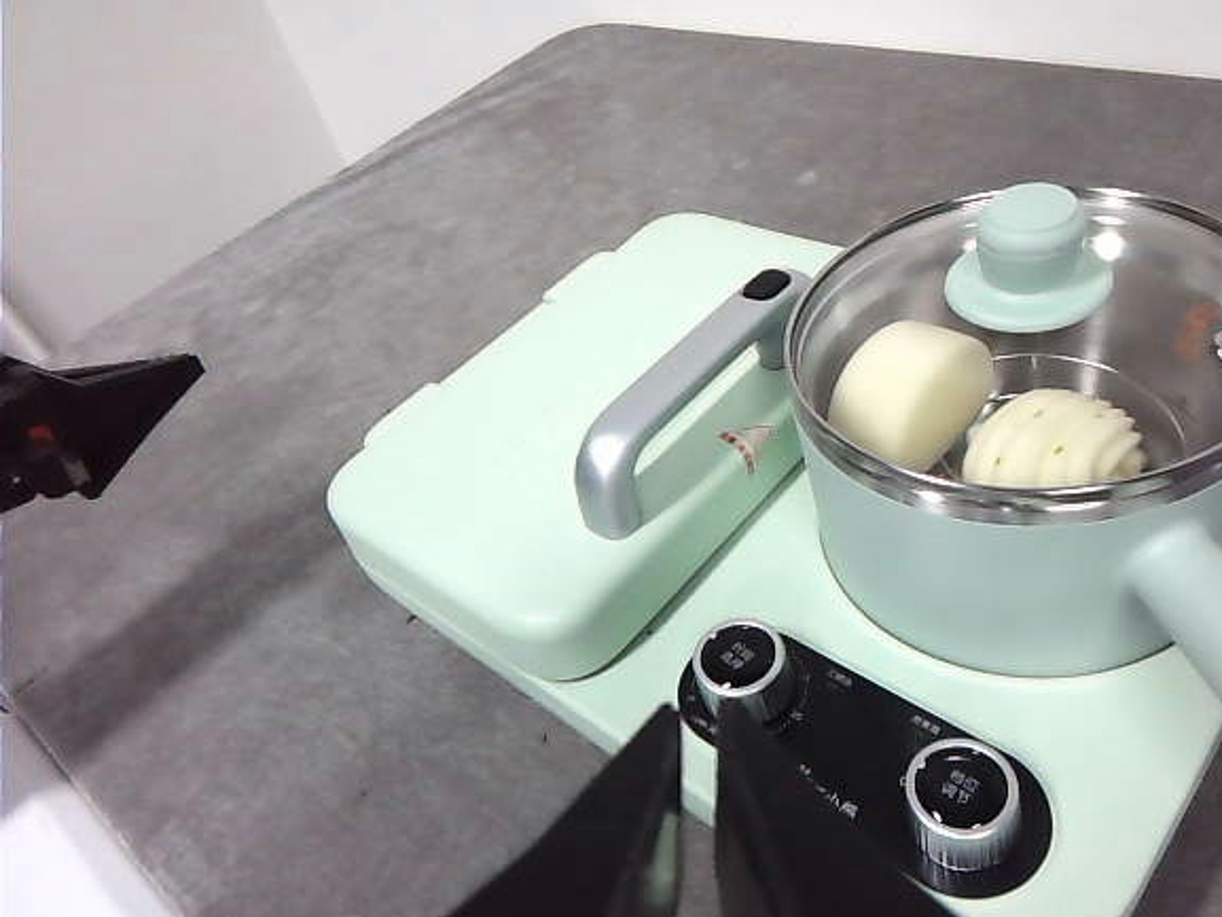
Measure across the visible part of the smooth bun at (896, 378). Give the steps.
True span ~ 4.8 cm
Endpoints: (858, 349), (965, 429)
Span in pixels = sqrt((965 - 858)**2 + (429 - 349)**2) = 134 px
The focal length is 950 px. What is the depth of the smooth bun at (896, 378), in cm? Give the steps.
Depth = focal length * true span / span in pixels = 950 * 4.8 / 134 = 34.0 cm
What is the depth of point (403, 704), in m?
0.44
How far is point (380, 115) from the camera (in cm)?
136.9
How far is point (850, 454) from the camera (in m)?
0.30
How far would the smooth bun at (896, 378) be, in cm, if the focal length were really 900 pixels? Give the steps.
Depth = focal length * true span / span in pixels = 900 * 4.8 / 134 = 32.2 cm
